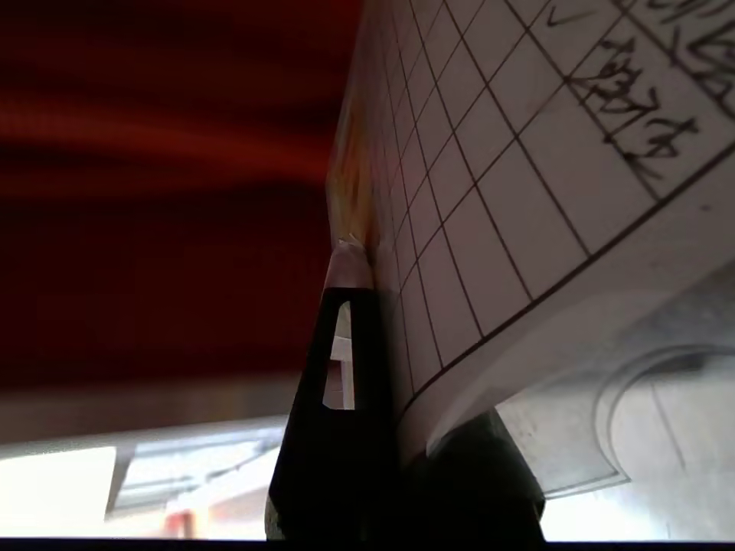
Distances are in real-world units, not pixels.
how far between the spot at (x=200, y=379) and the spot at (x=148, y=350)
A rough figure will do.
Around 1 in
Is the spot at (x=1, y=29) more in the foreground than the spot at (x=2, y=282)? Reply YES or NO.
YES
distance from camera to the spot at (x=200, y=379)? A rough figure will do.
Around 9 in
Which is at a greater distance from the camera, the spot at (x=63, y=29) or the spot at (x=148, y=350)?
The spot at (x=148, y=350)
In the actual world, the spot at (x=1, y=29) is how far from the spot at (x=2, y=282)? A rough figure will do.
Around 4 in
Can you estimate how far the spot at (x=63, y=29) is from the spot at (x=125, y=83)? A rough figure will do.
Around 1 in
